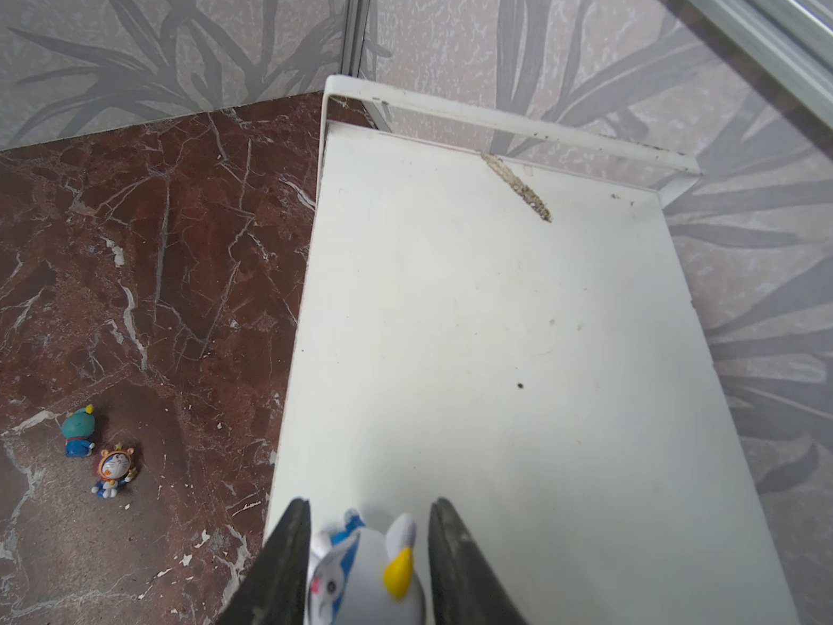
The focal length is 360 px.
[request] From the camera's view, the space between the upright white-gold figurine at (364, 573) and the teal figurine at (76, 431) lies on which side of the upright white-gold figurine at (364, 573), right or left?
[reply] left
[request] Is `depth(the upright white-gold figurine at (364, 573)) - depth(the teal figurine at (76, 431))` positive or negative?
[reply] negative
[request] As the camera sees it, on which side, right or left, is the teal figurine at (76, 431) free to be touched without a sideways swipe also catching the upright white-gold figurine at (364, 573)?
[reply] left
